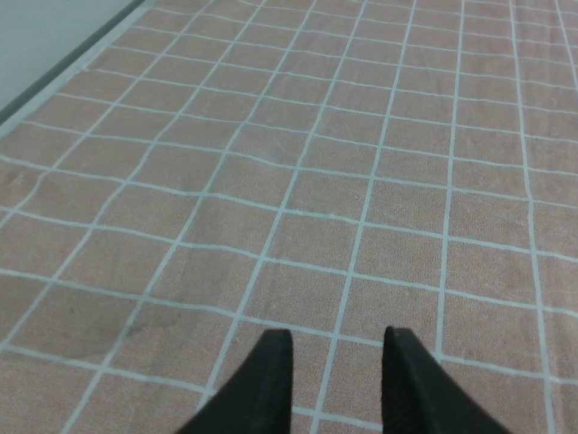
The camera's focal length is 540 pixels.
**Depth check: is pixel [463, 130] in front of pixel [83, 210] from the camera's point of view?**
No

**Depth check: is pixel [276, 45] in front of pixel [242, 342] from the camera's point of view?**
No

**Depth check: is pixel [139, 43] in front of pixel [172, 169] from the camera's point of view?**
No

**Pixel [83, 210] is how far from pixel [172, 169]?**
Roughly 0.055 m

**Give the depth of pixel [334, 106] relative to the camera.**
Roughly 0.384 m

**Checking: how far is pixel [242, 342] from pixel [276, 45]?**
Roughly 0.287 m

